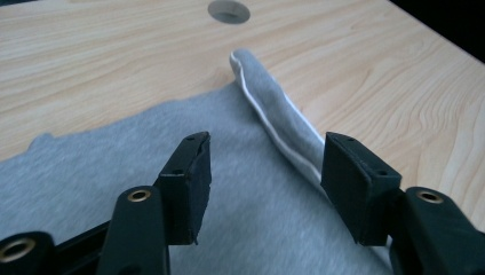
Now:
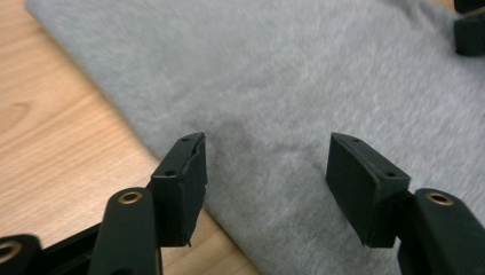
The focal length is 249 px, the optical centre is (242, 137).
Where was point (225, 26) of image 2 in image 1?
hidden
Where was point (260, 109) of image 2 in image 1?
out of view
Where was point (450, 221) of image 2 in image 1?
on the gripper
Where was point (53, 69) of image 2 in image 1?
hidden
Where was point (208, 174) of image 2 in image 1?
moved
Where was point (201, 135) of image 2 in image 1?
on the gripper
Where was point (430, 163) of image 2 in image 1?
out of view
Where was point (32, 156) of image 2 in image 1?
out of view
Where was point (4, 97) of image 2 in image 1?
out of view
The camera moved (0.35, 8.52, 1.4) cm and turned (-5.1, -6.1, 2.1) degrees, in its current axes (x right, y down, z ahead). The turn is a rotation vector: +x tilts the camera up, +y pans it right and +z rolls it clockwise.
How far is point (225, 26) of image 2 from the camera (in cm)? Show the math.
Same point in image 1: hidden, so can't triangulate
Depth by eye ~ 14.5 cm
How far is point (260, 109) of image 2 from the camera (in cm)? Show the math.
Same point in image 1: out of view, so can't triangulate
Depth by eye ~ 11.2 cm
